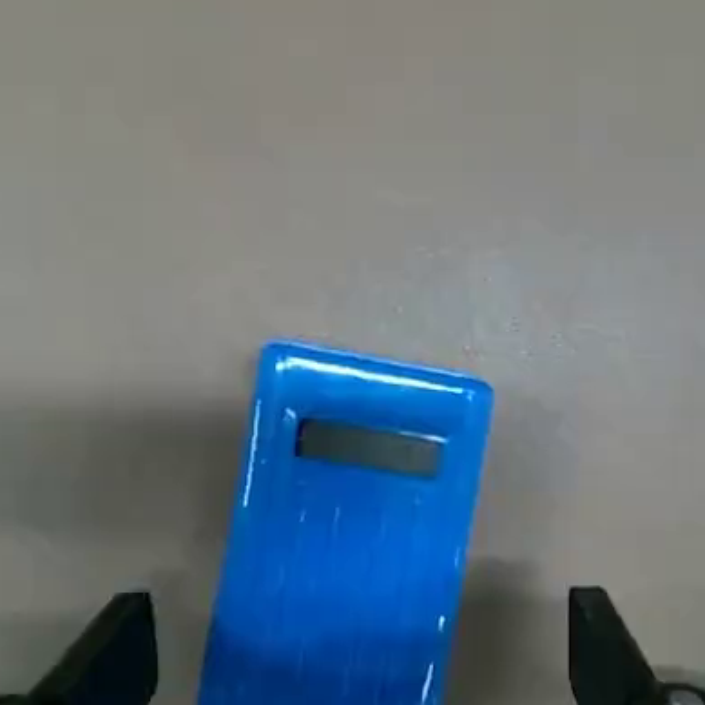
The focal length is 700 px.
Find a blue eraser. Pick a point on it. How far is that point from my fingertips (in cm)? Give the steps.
Where the fingertips would meet: pixel (368, 595), depth ≈ 15.6 cm
Blue eraser: pixel (325, 662), depth ≈ 14.7 cm
Ahead = object depth − fingertip depth = 14.7 − 15.6 = -0.9 cm
Right of the fingertips ≈ -0.9 cm
Down from the fingertips ≈ 1.1 cm
Distance = √(ahead² + right² + down²) = √((-0.9)² + (-0.9)² + 1.1²) = 1.7 cm
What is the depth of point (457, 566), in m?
0.15
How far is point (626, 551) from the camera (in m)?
0.18
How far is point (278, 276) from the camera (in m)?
0.18
